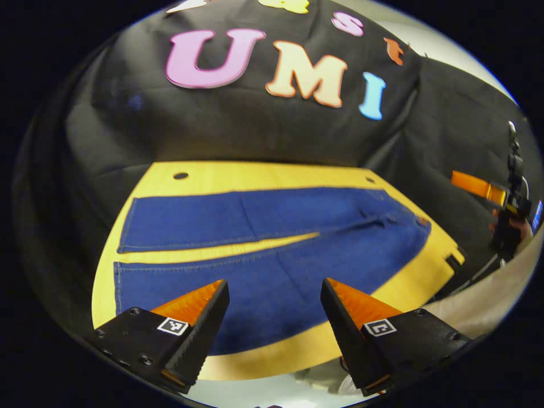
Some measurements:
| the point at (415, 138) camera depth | 67.8 cm |
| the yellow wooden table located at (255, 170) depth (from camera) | 63.4 cm |
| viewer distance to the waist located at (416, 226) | 44.5 cm |
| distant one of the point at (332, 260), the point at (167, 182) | The point at (167, 182) |
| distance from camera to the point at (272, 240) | 35.3 cm |
